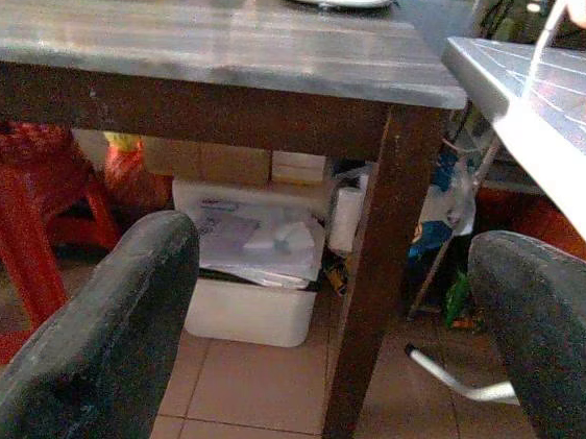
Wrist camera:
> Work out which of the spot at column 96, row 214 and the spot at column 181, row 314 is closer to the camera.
the spot at column 181, row 314
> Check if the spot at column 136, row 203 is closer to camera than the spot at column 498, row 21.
nope
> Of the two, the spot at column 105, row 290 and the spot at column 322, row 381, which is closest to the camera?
the spot at column 105, row 290
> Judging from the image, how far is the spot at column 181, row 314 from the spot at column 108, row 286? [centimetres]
2.5 centimetres
